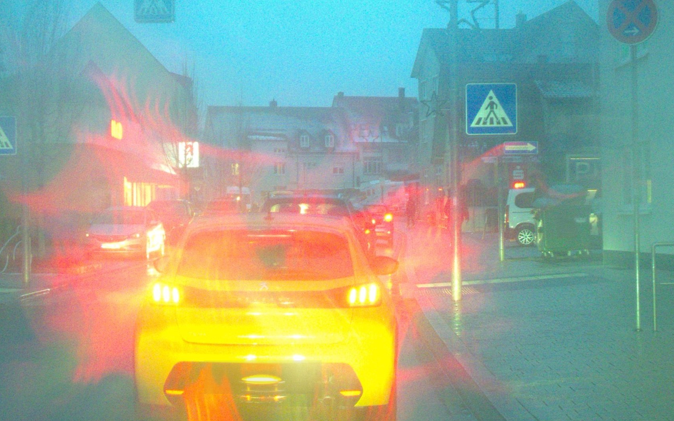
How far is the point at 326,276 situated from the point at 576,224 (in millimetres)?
23220

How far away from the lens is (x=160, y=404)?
8.15 meters

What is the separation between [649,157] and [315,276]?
1799 cm

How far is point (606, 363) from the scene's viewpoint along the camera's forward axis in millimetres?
12197

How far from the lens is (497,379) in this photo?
11.4m

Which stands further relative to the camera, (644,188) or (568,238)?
(568,238)

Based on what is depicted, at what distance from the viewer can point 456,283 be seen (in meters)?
24.1

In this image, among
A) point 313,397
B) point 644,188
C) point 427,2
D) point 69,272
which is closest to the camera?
point 313,397

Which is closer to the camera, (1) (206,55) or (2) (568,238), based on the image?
(2) (568,238)

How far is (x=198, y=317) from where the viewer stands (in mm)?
8194

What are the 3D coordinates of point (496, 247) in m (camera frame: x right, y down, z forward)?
(3.78, 0.87, 32.24)

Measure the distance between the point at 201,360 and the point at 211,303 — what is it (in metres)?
0.35

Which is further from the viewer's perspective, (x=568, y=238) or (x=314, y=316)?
(x=568, y=238)

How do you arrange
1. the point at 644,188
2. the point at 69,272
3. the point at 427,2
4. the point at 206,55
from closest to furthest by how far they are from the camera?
the point at 427,2 → the point at 644,188 → the point at 69,272 → the point at 206,55

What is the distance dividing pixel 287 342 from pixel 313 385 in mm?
307

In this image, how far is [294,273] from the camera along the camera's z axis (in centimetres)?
822

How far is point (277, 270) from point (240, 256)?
0.83 feet

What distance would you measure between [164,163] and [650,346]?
44201 millimetres

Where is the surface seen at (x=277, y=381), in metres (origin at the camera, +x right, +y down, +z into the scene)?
(-0.36, 1.01, 8.11)

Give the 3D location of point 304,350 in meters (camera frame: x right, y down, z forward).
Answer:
(-0.19, 0.84, 8.19)

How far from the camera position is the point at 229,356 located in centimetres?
812

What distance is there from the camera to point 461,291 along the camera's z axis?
19.8m

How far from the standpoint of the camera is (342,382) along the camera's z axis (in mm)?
8161
